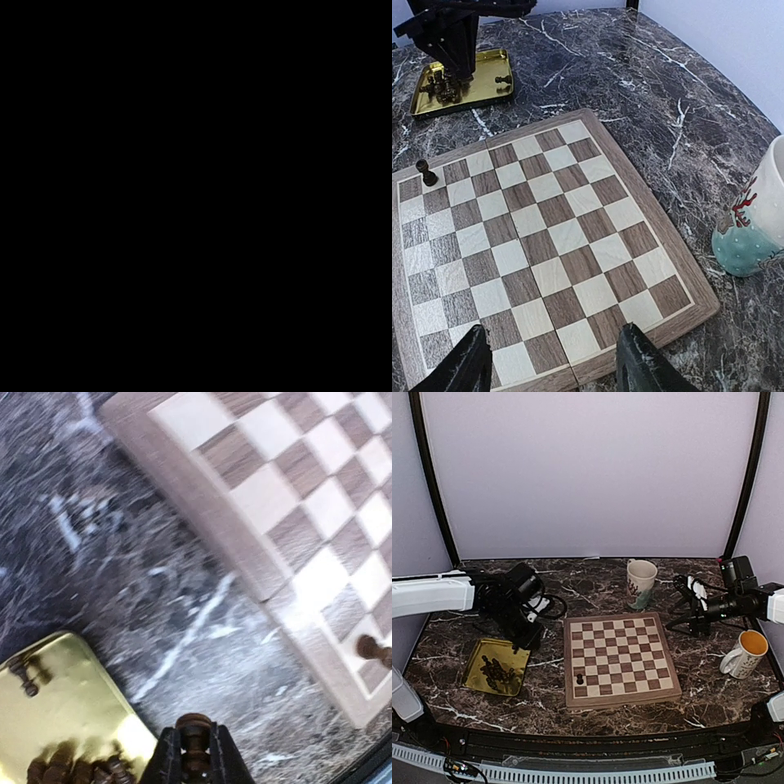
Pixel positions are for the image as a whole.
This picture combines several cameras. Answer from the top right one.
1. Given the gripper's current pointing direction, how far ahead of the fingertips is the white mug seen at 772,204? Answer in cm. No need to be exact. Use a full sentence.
In the gripper's forward direction, the gap from the tips to the white mug seen at 772,204 measures 9 cm.
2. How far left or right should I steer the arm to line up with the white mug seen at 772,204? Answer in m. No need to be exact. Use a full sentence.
With respect to the gripper tips, the lateral displacement of the white mug seen at 772,204 is 0.17 m to the right.
